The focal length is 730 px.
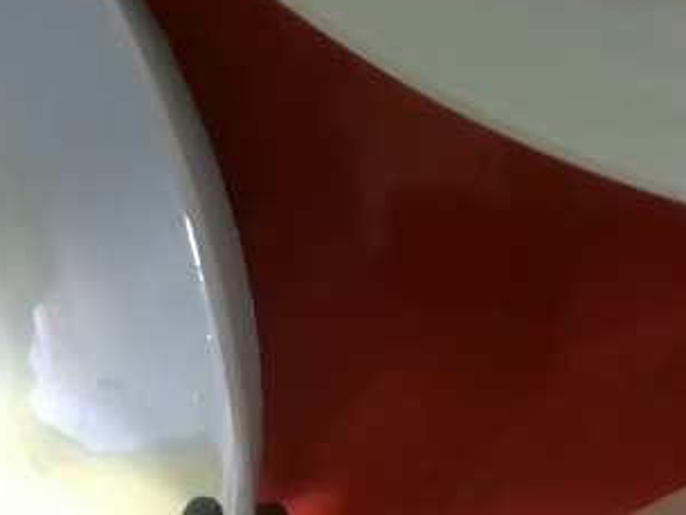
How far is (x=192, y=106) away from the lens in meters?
0.093

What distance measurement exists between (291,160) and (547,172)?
0.030 m

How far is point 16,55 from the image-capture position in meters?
0.092

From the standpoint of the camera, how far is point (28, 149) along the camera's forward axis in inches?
3.78

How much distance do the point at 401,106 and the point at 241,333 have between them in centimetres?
3.5

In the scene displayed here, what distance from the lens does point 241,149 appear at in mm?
94

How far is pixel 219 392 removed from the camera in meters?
0.098

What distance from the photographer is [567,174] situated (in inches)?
3.28

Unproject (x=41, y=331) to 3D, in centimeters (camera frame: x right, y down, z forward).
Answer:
(-4.5, 1.1, 10.5)

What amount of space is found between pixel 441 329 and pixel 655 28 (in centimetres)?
4.0

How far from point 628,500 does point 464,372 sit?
24 mm

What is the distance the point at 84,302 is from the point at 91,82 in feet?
0.103

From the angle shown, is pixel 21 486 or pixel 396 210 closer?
pixel 396 210

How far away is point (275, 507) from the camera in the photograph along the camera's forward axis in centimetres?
8.7

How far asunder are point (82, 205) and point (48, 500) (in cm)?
5.3

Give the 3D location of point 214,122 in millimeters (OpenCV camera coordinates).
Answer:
(-17, -18, 94)

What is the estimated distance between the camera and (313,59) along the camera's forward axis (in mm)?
87

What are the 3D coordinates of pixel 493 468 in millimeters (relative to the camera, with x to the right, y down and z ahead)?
(19, 27, 96)

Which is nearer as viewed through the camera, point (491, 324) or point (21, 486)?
point (491, 324)

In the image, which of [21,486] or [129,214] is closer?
[129,214]

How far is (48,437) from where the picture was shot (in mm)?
111
